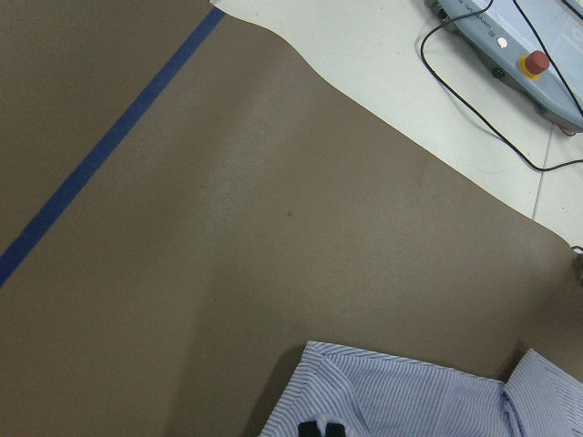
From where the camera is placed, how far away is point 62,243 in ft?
0.760

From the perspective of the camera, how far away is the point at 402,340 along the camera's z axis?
0.288m

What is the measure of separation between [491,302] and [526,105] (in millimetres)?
377

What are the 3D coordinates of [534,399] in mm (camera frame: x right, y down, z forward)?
(173, 128, 302)

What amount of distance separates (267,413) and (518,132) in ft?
1.634

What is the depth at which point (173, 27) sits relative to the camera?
0.979ft

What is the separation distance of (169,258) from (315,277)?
0.307 ft

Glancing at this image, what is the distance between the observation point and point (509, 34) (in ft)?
1.810

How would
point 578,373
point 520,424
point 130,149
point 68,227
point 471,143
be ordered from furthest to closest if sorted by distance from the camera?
point 471,143
point 578,373
point 520,424
point 130,149
point 68,227

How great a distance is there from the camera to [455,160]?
0.500 metres

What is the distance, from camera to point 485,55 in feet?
1.820

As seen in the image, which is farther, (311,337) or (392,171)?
(392,171)

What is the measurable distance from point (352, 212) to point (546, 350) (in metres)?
0.190

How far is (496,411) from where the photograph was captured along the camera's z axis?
0.298 m

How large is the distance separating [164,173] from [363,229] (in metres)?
0.141

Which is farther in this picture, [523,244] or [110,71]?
[523,244]

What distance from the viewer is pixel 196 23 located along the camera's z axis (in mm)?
306

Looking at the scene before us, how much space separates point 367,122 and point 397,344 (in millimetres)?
169

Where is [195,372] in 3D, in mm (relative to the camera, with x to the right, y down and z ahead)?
(-54, 84, 236)

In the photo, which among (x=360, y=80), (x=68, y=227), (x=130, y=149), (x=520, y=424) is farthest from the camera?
(x=360, y=80)

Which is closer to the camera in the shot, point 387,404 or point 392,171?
point 387,404

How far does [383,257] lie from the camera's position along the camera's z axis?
30.2 cm

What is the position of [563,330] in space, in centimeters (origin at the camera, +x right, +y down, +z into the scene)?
(22.0, 8.9, 34.3)
